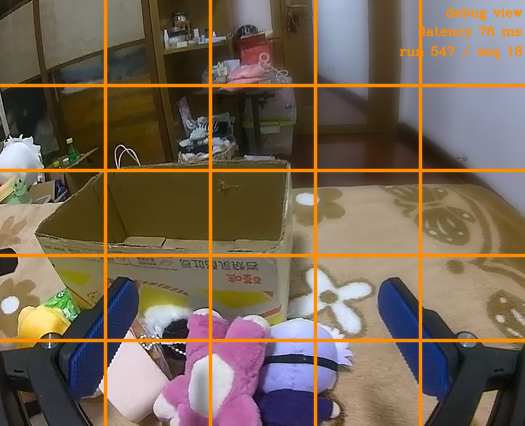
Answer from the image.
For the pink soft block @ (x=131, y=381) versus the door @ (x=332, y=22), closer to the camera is the pink soft block.
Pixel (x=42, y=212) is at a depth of 473 mm.
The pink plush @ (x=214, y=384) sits 152 mm from the camera.
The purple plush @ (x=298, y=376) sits 170 mm from the camera.
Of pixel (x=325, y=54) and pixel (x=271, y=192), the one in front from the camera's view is pixel (x=271, y=192).
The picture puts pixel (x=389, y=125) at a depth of 1918 mm.
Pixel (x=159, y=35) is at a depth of 1041 mm.
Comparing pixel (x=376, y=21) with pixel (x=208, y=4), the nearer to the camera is pixel (x=208, y=4).
